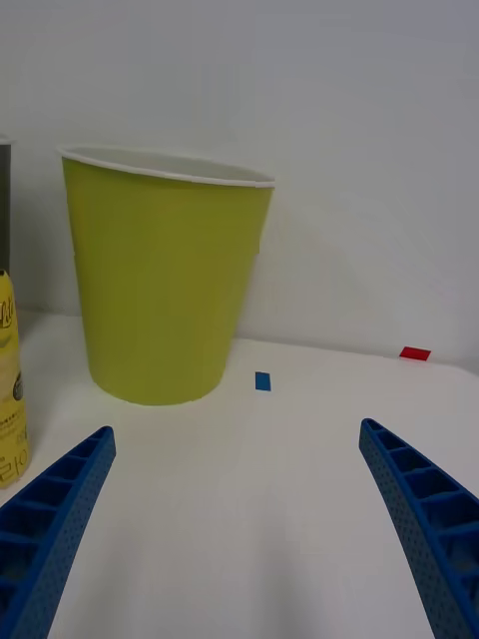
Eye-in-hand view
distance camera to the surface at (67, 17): 403 millimeters
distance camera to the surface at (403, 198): 492 millimeters
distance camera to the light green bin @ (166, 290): 343 millimeters
